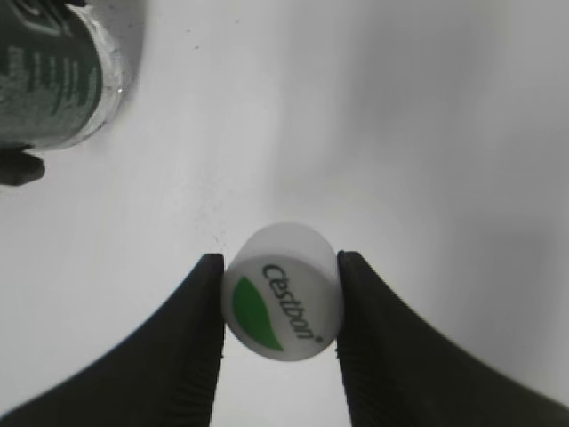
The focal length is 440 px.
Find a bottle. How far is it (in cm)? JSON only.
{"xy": [62, 66], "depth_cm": 13.6}
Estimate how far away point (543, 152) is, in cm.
16.7
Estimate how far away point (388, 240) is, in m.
0.182
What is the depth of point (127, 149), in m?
0.191
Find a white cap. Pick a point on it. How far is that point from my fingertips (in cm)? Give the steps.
Where the fingertips would meet: pixel (282, 288), depth: about 12.1 cm
White cap: pixel (281, 291), depth: about 9.6 cm
Ahead = object depth - fingertip depth = 9.6 - 12.1 = -2.5 cm
Right of the fingertips: about 0.0 cm
Down from the fingertips: about -0.5 cm
Distance = sqrt(ahead^2 + right^2 + down^2) = sqrt((-2.5)^2 + 0.0^2 + (-0.5)^2) = 2.5 cm
